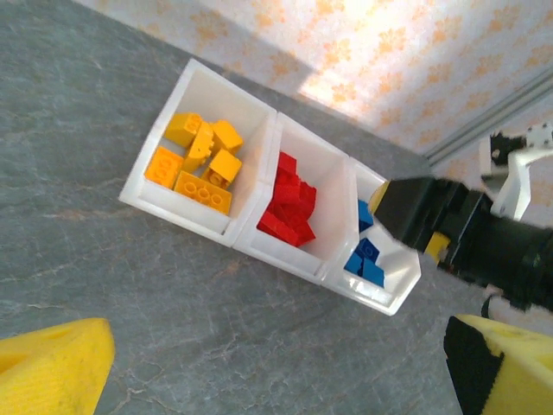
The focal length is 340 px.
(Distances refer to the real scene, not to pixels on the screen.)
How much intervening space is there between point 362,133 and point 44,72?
0.56 meters

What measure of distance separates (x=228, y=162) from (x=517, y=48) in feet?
2.00

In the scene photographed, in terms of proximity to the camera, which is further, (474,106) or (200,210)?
(474,106)

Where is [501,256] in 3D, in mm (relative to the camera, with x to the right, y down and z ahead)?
(168, 35, 247)

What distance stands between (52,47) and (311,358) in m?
0.46

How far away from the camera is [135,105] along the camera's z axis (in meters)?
0.41

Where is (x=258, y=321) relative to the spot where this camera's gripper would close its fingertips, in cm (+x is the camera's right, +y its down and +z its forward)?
(-1.6, 8.6, 27.1)

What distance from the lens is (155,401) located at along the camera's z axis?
276mm

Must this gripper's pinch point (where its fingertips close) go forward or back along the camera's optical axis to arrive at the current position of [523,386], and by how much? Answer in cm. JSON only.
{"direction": "back", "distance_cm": 2.9}

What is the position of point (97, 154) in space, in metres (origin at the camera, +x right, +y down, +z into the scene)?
(-0.183, -0.056, 0.353)

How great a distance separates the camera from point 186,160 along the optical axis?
383 mm

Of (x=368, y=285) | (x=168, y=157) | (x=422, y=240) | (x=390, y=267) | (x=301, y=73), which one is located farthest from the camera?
(x=301, y=73)

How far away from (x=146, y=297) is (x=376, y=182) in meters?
0.34

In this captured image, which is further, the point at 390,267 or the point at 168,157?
the point at 390,267

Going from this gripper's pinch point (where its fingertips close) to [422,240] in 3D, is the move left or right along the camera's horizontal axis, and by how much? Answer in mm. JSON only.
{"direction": "right", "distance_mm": 119}

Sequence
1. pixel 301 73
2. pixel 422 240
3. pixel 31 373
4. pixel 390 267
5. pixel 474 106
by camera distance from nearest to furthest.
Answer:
pixel 31 373, pixel 422 240, pixel 390 267, pixel 301 73, pixel 474 106

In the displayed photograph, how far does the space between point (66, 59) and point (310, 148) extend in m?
0.31

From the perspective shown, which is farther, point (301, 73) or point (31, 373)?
point (301, 73)

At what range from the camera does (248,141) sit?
44.2 centimetres

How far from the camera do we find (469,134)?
0.79 metres

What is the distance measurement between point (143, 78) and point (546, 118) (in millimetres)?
772

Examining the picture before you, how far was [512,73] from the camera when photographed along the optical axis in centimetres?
67.7

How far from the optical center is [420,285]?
0.56 metres

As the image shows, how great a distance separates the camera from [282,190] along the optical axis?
0.43m

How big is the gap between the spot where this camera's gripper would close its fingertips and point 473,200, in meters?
0.22

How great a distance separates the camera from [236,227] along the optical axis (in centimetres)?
34.9

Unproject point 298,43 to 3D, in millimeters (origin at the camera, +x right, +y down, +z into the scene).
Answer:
(44, -276, 567)
